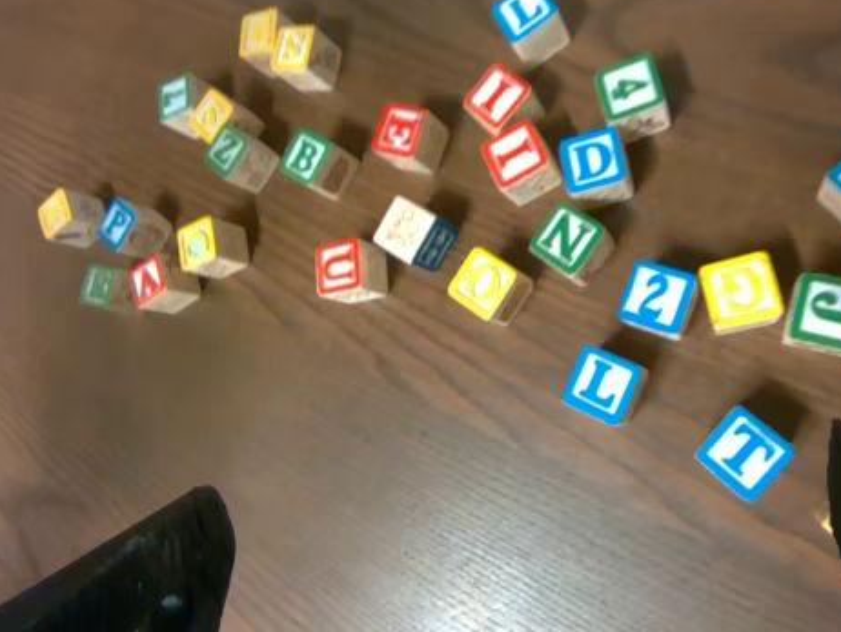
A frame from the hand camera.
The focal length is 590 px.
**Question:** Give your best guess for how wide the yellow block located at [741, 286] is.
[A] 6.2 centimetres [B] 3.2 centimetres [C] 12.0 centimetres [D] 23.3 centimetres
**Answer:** [B]

